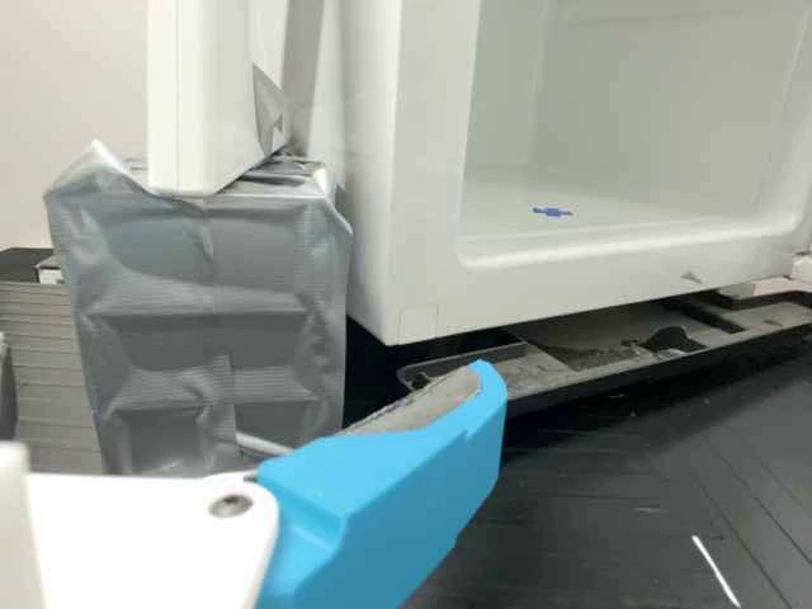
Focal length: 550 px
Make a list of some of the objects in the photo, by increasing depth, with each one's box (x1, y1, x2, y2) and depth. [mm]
gray duct-taped box: [46, 142, 351, 475]; 189 mm
white microwave: [254, 0, 812, 345]; 212 mm

